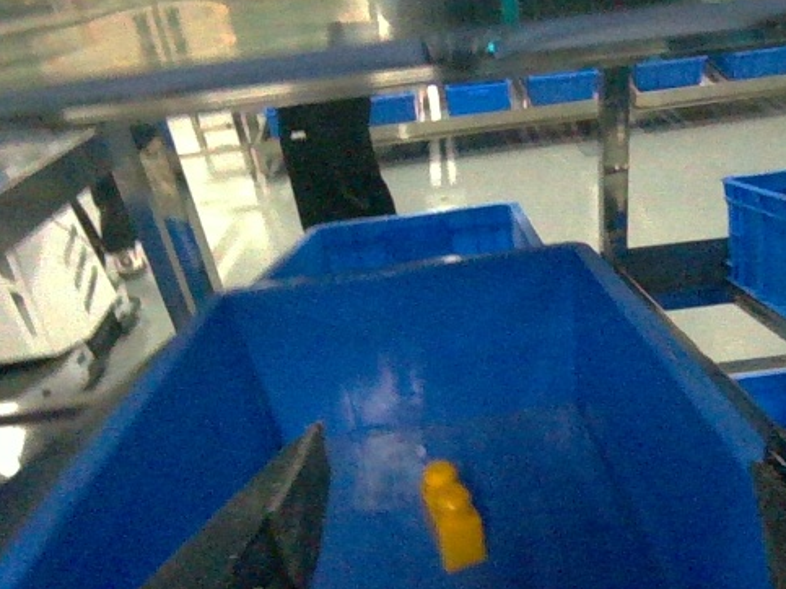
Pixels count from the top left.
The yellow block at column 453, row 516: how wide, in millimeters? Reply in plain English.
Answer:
In reality, the yellow block at column 453, row 516 is 38mm wide.
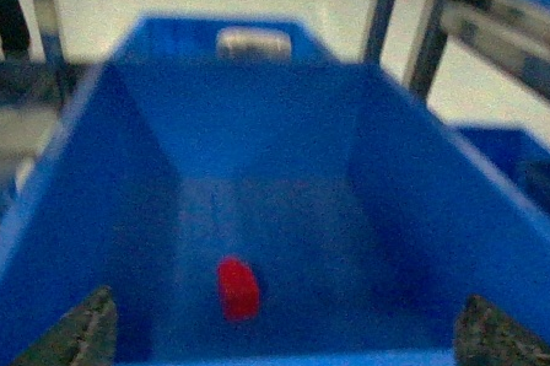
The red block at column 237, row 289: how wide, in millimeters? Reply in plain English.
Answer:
In reality, the red block at column 237, row 289 is 37mm wide.
